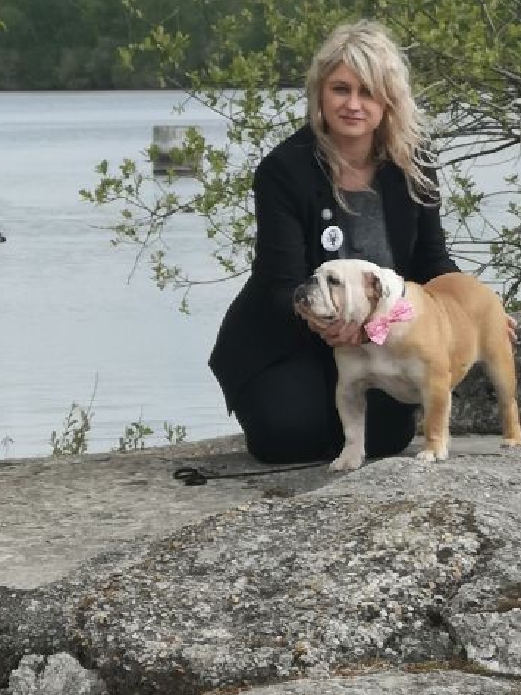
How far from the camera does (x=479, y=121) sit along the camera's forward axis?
1126 centimetres

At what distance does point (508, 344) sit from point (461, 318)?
1.39 feet

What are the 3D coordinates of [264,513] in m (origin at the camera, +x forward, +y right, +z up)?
(6.30, 0.02, -0.57)

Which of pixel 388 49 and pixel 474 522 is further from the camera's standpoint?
pixel 388 49

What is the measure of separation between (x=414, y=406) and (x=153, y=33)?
156 inches

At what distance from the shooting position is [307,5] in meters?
11.1

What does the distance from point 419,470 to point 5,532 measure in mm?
1623

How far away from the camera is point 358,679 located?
510cm

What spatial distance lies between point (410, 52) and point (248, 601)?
5568mm

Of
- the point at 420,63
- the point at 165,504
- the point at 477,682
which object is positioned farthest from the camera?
the point at 420,63

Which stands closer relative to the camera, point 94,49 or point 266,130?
point 266,130

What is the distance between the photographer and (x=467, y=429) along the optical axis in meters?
8.77

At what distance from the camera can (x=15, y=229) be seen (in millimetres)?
37788

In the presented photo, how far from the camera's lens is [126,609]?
18.8ft

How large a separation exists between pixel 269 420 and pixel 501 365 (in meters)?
1.02

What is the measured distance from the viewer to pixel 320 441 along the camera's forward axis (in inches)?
311

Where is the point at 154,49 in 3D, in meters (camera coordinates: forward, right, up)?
(10.85, -0.63, 1.79)

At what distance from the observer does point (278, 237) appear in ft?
24.8

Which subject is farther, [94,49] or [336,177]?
[94,49]

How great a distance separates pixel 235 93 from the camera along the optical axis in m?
11.2

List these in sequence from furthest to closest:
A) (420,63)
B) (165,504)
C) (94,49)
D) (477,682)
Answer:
(94,49), (420,63), (165,504), (477,682)

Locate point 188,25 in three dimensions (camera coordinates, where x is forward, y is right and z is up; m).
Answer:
(12.93, -0.51, 2.30)

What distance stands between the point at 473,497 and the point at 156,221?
5538 mm
